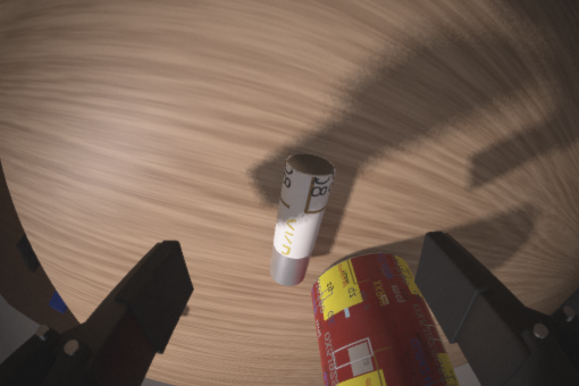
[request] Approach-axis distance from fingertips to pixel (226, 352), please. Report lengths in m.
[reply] 0.089
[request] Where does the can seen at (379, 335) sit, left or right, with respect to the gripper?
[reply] right
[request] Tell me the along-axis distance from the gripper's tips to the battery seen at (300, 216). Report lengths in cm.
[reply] 1.9
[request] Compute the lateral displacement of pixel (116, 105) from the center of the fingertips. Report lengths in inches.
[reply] 3.3 to the left
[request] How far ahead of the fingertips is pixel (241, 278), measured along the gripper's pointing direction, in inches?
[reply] 2.1
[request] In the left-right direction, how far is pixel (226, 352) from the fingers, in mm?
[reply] 89 to the left
